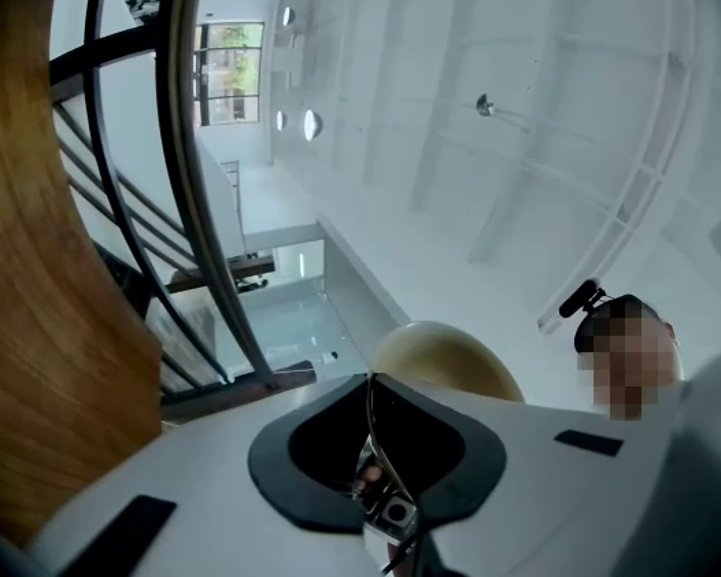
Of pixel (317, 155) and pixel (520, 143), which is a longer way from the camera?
Pixel (317, 155).
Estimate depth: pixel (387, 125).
10.3 ft.
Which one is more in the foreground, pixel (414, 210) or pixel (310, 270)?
Pixel (414, 210).
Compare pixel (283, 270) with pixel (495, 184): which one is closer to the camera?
Pixel (495, 184).
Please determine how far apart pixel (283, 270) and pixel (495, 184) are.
12.6 ft.
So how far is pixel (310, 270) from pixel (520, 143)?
13.3 ft.
